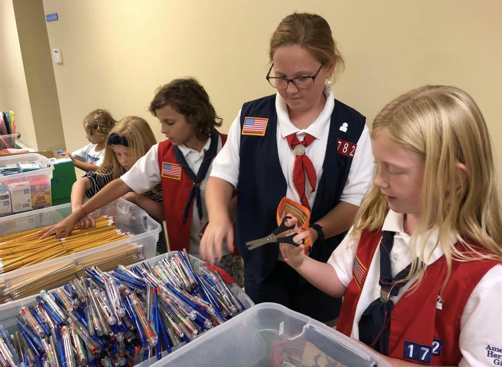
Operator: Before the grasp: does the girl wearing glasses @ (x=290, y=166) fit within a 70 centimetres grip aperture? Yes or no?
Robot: Yes.
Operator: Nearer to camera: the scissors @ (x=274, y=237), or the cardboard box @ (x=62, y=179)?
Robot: That's the scissors.
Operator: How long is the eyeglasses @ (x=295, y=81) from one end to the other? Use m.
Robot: I'd say 0.13 metres.
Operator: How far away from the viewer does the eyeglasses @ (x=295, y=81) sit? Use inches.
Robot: Roughly 56 inches from the viewpoint.
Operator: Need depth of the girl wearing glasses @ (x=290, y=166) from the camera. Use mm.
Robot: Approximately 1520 millimetres.
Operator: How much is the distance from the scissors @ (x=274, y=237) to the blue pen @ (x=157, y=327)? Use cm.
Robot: It's about 34 centimetres.
